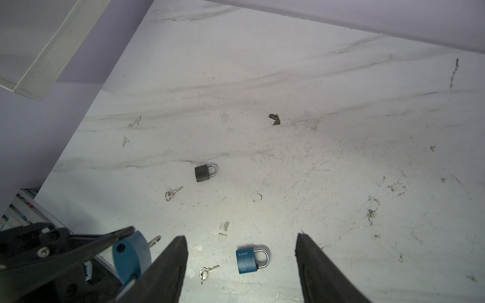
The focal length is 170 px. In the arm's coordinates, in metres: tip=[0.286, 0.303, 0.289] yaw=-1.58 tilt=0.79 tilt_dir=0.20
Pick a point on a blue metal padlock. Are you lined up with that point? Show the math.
Blue metal padlock: at (248, 265)
Going straight down, the gripper lands at: (264, 214)
Error right in the picture ≈ -0.032 m
Error up in the picture ≈ -0.084 m
Picture right, in the arm's axes = (cos(yaw), sin(yaw)) = (cos(-1.58), sin(-1.58)) = (-0.009, -1.000)
Picture up, in the arm's axes = (-sin(yaw), cos(yaw)) = (1.000, -0.009)
Move = error right · picture right + error up · picture up = -0.032 · (-0.009, -1.000) + (-0.084) · (1.000, -0.009) = (-0.084, 0.033) m
Goal = tip + move = (0.286, 0.303) + (-0.084, 0.033) = (0.202, 0.336) m
Distance to move = √((-0.084)² + 0.033²) = 0.090 m
Lined up (within 0.02 m)? 0.090 ≥ 0.02, so no
